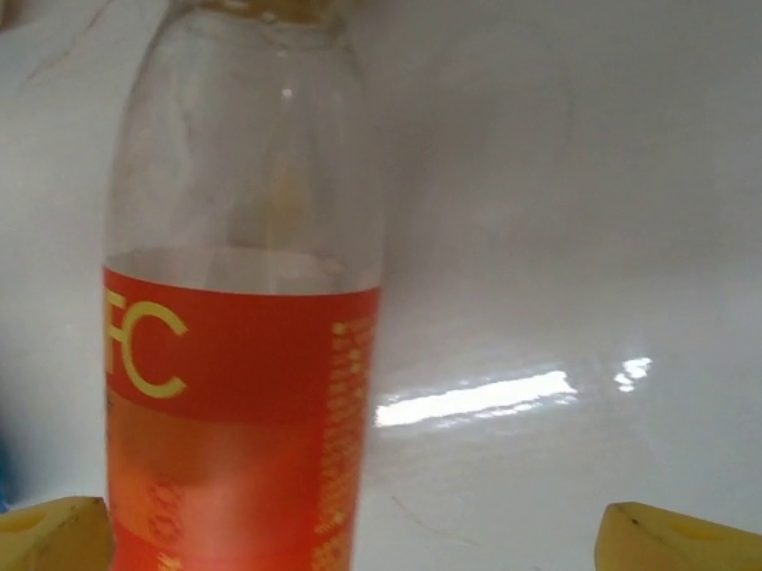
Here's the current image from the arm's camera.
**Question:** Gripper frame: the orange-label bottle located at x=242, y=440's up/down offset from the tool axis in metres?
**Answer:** 0.010 m up

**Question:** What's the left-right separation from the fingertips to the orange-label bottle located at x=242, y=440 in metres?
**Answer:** 0.020 m to the left

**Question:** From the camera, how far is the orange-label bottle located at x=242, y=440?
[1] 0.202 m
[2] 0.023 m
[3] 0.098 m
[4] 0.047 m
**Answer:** 3

